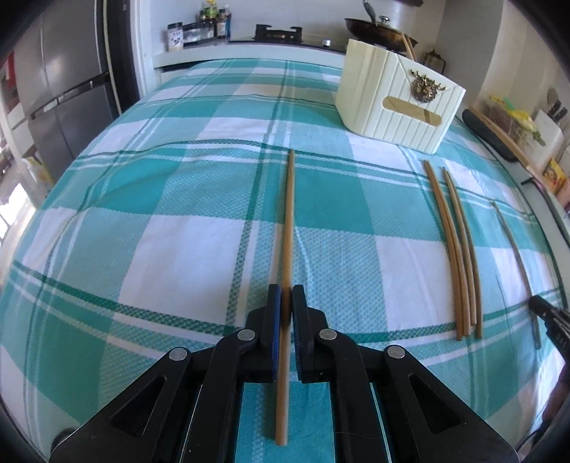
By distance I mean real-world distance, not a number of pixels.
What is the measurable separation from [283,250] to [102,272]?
5.28 inches

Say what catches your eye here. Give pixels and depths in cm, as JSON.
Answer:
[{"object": "single chopstick", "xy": [289, 221], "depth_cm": 15.7}, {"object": "cream utensil holder", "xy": [399, 103], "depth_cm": 20.5}, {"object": "checked cloth", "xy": [178, 228], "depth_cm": 14.6}]

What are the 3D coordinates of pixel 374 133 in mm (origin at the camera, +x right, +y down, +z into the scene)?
(119, -134, 248)

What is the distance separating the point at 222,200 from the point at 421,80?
0.262 m

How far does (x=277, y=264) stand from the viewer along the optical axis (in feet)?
0.454

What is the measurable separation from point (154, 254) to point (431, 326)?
19.9 centimetres

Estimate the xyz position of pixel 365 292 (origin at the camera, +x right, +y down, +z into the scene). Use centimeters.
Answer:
(5.3, 3.7, 13.2)

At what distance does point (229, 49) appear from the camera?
0.466 metres

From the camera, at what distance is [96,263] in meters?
0.120

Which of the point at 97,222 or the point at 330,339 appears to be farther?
the point at 97,222

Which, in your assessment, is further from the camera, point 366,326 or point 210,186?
point 210,186

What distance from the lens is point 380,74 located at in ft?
0.595

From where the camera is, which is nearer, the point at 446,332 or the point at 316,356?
the point at 316,356

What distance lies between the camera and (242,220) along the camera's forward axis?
0.510 ft

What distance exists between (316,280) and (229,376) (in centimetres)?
8.9

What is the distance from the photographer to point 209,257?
0.447 ft

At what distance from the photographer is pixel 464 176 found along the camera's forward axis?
0.816 feet

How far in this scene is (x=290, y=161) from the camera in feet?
0.655
